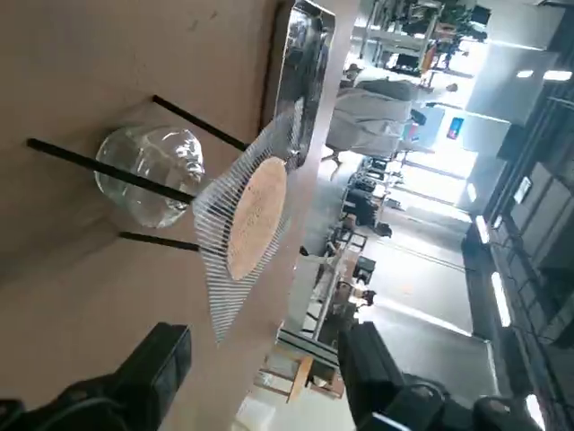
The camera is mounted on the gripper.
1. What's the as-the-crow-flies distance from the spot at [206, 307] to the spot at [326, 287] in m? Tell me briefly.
Roughly 2.43 m in a straight line.
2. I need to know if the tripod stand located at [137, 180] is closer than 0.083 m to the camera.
no
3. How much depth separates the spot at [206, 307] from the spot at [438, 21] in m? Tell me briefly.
I'd say 4.46 m.
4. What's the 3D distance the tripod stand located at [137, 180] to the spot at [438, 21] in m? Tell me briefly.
It comes to 5.98 m.
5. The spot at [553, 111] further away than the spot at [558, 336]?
yes
